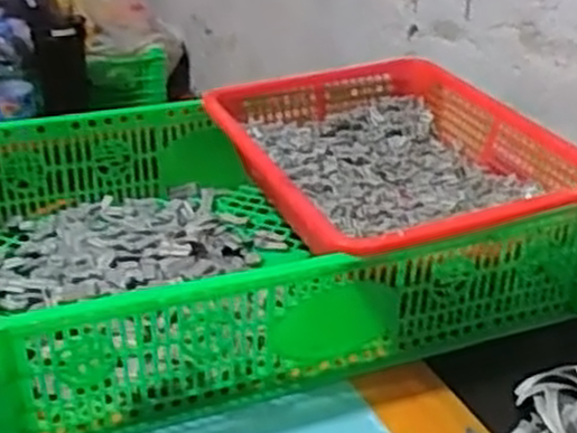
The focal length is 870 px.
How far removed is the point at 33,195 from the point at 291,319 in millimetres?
287

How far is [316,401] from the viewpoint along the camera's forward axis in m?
0.56

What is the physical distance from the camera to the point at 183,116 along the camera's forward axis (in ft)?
2.43

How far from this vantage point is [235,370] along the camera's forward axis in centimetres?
55.7

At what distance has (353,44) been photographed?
1102 mm

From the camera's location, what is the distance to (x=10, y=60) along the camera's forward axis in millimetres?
1377

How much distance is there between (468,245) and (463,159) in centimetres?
18.3

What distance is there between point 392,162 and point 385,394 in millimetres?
251

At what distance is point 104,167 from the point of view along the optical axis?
2.453 ft

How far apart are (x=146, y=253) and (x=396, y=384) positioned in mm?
200

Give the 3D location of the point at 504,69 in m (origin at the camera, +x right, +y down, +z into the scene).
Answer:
(0.212, -0.144, 0.848)

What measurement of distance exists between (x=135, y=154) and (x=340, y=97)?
7.72 inches

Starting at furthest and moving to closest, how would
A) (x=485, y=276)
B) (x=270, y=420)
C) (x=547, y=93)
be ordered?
(x=547, y=93)
(x=485, y=276)
(x=270, y=420)

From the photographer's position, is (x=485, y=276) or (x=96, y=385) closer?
(x=96, y=385)

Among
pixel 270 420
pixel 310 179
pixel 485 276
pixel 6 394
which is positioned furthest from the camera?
pixel 310 179

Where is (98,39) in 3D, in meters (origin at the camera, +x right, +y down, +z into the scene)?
(-0.325, -0.303, 1.506)

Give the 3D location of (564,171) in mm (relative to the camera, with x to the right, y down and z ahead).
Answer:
(211, -34, 662)

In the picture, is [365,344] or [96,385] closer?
[96,385]

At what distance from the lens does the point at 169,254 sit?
63.7 cm

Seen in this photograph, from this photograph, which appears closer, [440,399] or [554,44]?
[440,399]

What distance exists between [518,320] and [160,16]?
119.3 centimetres

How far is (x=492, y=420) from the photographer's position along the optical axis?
54.4 centimetres

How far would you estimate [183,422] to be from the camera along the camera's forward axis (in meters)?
0.54
